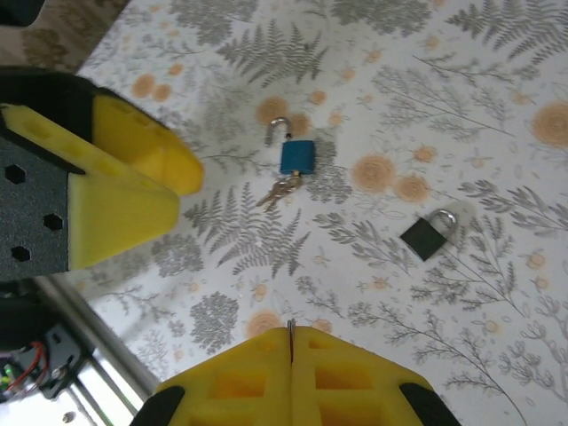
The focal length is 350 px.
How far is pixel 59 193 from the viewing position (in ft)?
0.34

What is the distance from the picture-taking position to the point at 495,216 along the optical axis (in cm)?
31.1

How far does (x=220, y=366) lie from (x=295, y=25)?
462 millimetres

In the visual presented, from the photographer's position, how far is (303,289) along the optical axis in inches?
13.67

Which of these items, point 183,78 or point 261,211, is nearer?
point 261,211

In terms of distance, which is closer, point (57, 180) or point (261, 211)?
point (57, 180)

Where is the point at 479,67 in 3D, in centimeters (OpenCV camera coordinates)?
(19.9, -14.9, 35.3)

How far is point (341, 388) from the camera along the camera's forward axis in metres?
0.07

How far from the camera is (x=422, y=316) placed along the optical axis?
0.31 metres

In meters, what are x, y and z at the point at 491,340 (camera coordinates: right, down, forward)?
(0.171, 0.107, 0.286)

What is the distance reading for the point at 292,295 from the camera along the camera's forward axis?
349mm

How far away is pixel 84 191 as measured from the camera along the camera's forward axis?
0.340ft

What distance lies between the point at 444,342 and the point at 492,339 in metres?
0.04

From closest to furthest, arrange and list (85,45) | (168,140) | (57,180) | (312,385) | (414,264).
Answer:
(312,385)
(57,180)
(168,140)
(414,264)
(85,45)

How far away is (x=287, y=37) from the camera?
17.40 inches

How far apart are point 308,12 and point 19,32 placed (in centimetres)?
46.1

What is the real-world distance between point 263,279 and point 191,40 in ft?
1.19
